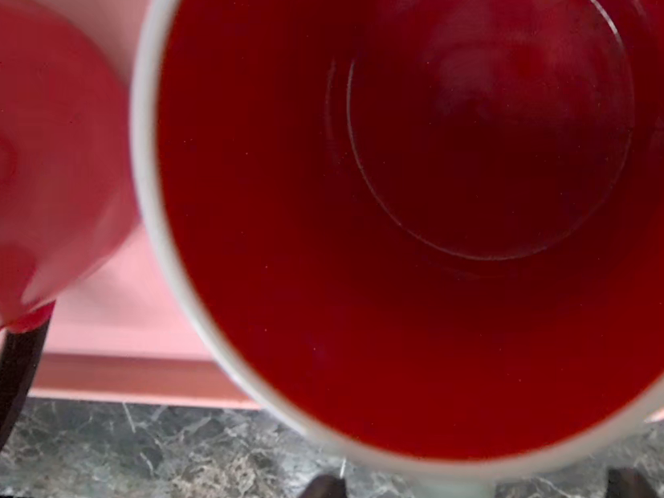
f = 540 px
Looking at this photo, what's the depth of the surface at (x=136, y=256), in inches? Depth: 7.6 in.
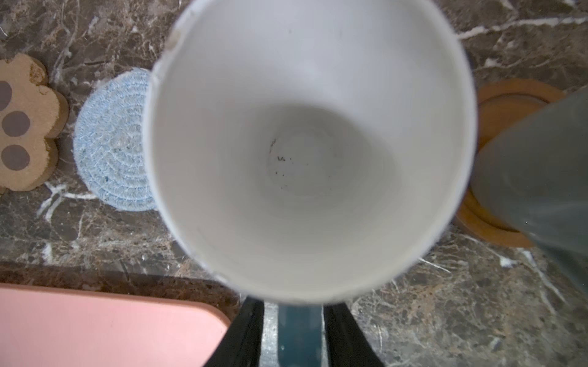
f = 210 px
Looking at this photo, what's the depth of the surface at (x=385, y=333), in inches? Depth: 6.1 in.
